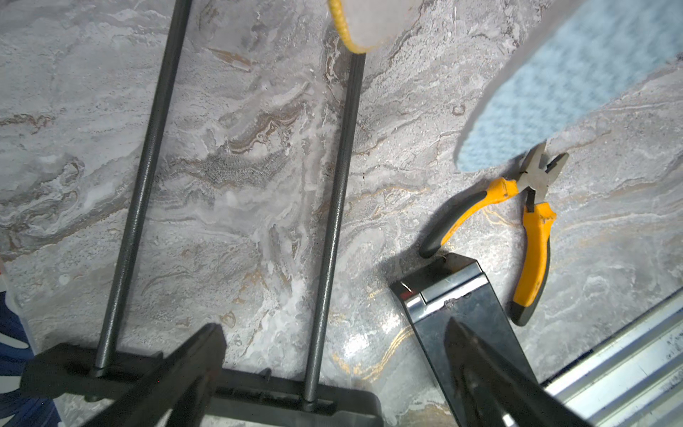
<question>Guess how far pixel (389, 390) is from the lens. (in mm) A rough figure will do. Tell me briefly.</question>
<answer>About 224 millimeters from the camera.</answer>
<question>Please tell me the depth of pixel (617, 322) as seen from the camera. (in mm) A rough figure will do. Tell me briefly.</question>
<answer>Roughly 226 millimeters.</answer>
<question>Judging from the image, how far is pixel (207, 235) from pixel (496, 203)? (in mm) A rough figure will do. Tell me briefly.</question>
<answer>Around 278 millimeters.</answer>
